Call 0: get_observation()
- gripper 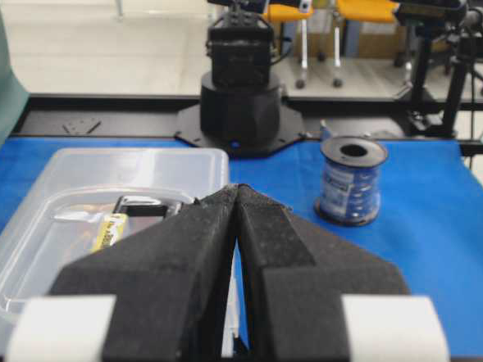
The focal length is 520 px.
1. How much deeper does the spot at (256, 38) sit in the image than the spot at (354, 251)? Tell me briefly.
609 mm behind.
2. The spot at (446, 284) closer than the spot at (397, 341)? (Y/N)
N
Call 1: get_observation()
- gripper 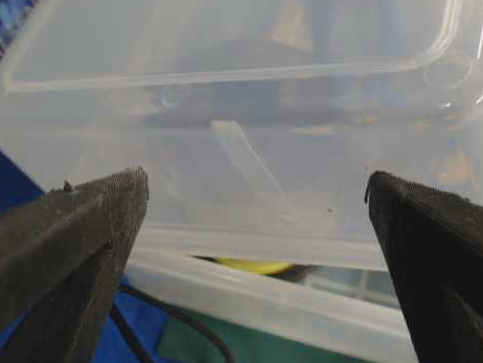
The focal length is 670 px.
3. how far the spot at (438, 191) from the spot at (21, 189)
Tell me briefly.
Roughly 281 mm.
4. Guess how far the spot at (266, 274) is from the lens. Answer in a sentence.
Its depth is about 297 mm.
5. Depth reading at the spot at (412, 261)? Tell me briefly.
Somewhere near 139 mm.
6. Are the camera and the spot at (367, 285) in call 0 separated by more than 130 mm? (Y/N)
N
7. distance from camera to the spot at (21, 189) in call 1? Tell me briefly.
366 mm, roughly.
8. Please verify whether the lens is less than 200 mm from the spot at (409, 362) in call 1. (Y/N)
N
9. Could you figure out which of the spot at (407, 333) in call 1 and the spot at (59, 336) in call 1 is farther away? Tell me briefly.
Farther: the spot at (407, 333) in call 1
